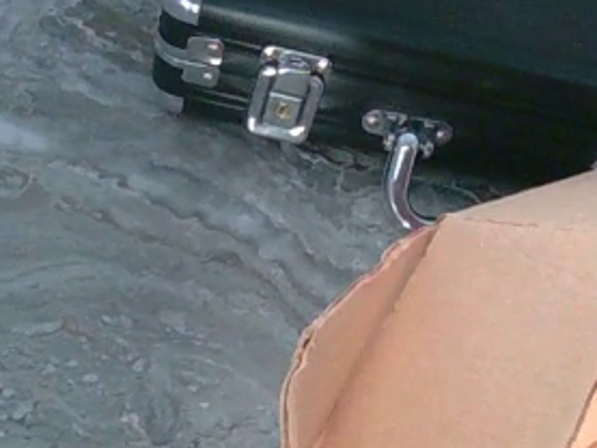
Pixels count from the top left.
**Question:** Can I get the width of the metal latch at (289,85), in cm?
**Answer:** Approx. 2.4 centimetres.

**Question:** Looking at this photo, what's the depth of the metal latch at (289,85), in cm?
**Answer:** Approx. 31.4 centimetres.

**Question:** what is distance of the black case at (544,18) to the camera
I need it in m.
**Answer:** Approx. 0.339 metres.

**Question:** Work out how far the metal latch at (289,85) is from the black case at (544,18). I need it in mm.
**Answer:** Approx. 110 millimetres.

